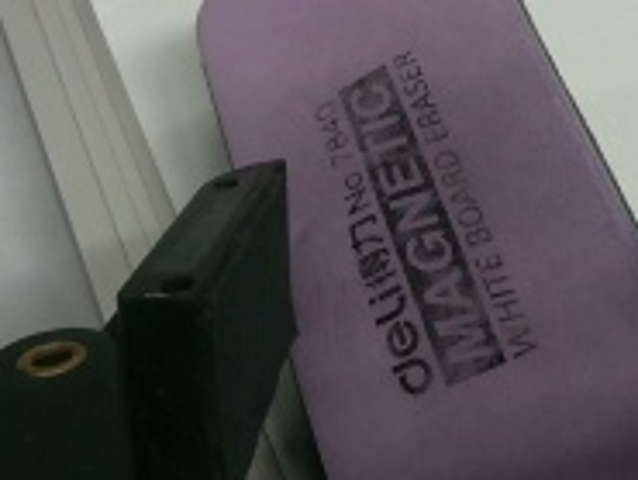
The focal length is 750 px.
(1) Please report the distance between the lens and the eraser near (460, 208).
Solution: 9.4 cm.
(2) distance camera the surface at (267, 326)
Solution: 9.0 cm.
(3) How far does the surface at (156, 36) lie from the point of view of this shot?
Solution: 16.0 cm.
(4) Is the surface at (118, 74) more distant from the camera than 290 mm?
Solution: No.
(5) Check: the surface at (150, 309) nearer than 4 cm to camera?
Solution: No.
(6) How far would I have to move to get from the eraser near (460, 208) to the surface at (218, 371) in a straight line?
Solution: 3.8 cm.
